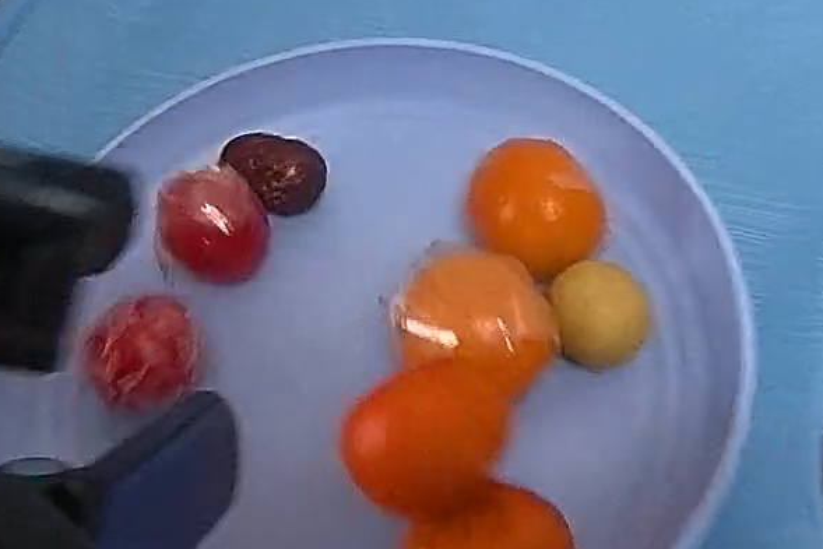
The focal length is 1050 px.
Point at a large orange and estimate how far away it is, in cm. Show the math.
Position in the image: (530, 199)
Edges: (493, 149), (570, 265)
Size in the image = √((570 − 493)² + (265 − 149)²) = 139 px
Real size ≈ 3.8 cm
Depth = focal length × real size / size in the image = 1050 × 3.8 / 139 = 28.7 cm
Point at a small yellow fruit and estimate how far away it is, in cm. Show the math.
Position in the image: (600, 306)
Edges: (591, 260), (612, 364)
Size in the image = √((612 − 591)² + (364 − 260)²) = 106 px
Real size ≈ 2.7 cm
Depth = focal length × real size / size in the image = 1050 × 2.7 / 106 = 26.7 cm
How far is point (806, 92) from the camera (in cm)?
32.8
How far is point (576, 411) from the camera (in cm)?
25.4
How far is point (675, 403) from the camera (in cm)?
24.8
